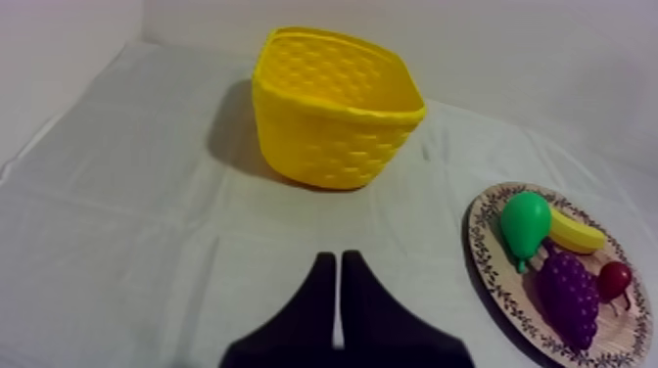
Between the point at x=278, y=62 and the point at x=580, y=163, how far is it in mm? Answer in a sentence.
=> Measured point to point, the point at x=580, y=163 and the point at x=278, y=62 are 643 millimetres apart.
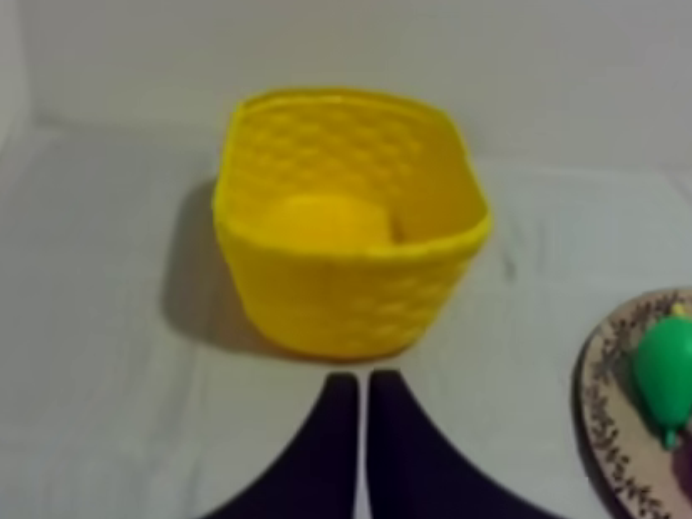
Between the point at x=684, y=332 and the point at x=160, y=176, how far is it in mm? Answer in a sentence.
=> Measured point to point, the point at x=160, y=176 and the point at x=684, y=332 are 508 millimetres apart.
